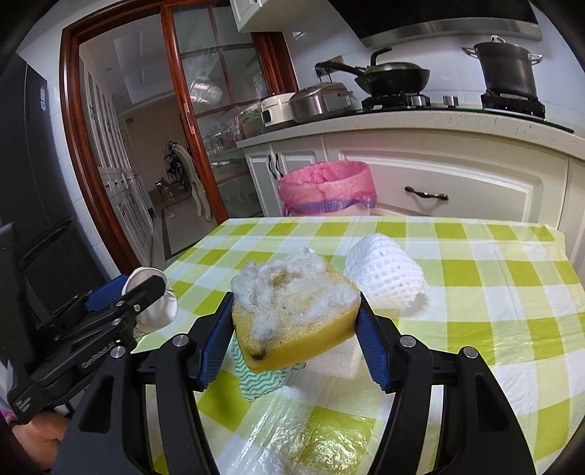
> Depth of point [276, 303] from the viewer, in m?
approximately 0.1 m
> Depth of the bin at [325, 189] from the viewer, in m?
approximately 0.5 m
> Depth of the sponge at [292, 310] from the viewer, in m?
approximately 0.1 m
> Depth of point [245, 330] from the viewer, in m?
approximately 0.1 m
